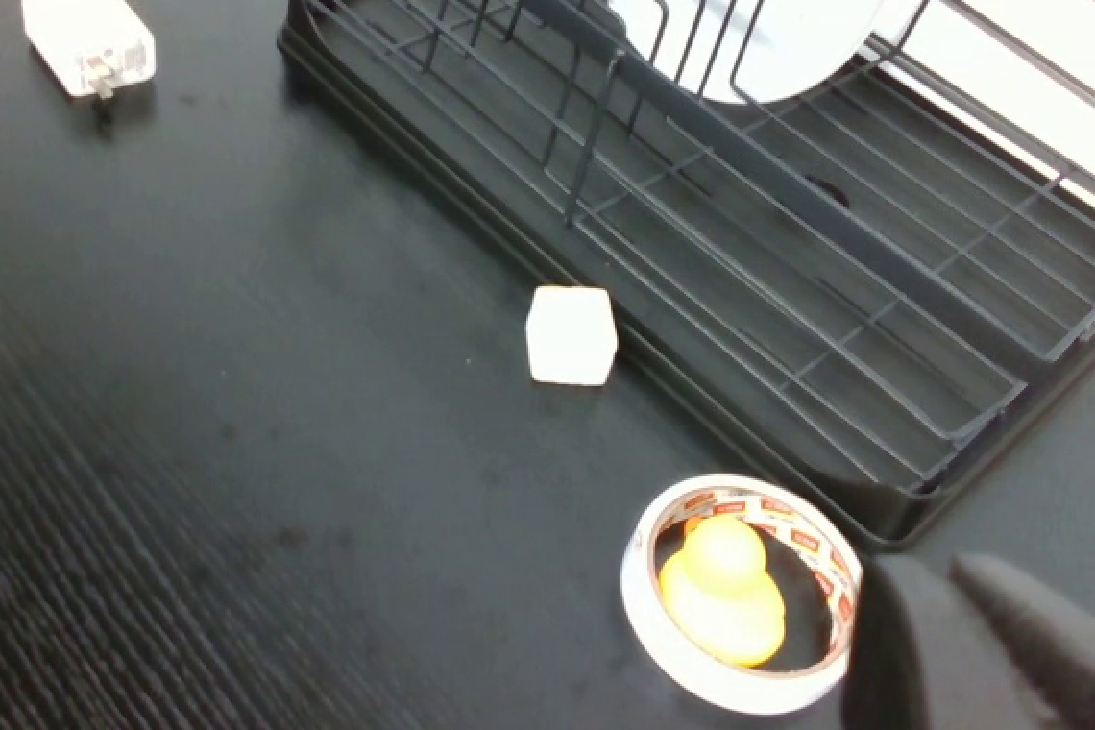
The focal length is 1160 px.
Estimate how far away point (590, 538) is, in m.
0.485
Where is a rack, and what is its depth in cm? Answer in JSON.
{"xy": [850, 281], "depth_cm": 60.6}
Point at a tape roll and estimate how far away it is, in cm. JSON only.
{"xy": [752, 690], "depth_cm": 43.9}
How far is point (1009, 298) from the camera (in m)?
0.621
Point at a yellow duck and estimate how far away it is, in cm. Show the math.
Pixel: (721, 594)
Endpoints: (695, 525), (745, 664)
Size in the image = sqrt((745 - 695)^2 + (664 - 525)^2) = 148 px
Real size: about 5.4 cm
Distance from the camera = focal length * real size / size in the image = 1160 * 5.4 / 148 = 42.3 cm
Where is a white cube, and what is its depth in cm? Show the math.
Pixel: (571, 329)
Endpoints: (571, 289), (571, 385)
Size in the image = 385 - 289 = 96 px
Real size: about 4.4 cm
Distance from the camera = focal length * real size / size in the image = 1160 * 4.4 / 96 = 53.2 cm
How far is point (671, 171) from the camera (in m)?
0.634
